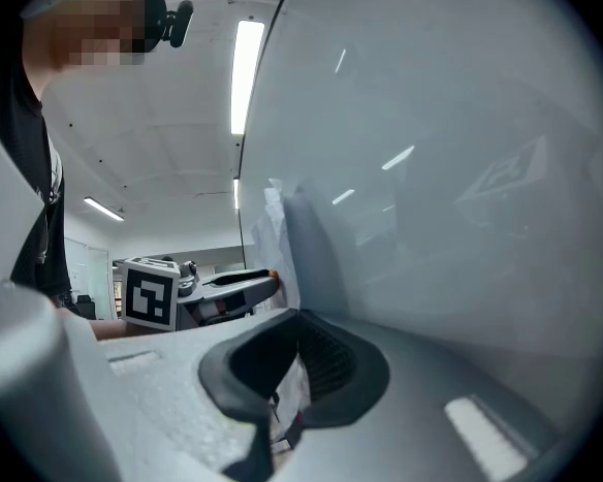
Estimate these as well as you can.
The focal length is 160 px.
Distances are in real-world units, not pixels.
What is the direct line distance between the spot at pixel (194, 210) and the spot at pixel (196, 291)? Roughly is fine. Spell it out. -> fifteen feet
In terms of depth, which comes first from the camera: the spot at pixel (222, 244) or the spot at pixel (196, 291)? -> the spot at pixel (196, 291)
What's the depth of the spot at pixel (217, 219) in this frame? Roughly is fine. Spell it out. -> thirteen feet
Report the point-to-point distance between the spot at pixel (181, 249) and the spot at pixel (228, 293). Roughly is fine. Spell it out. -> sixteen feet
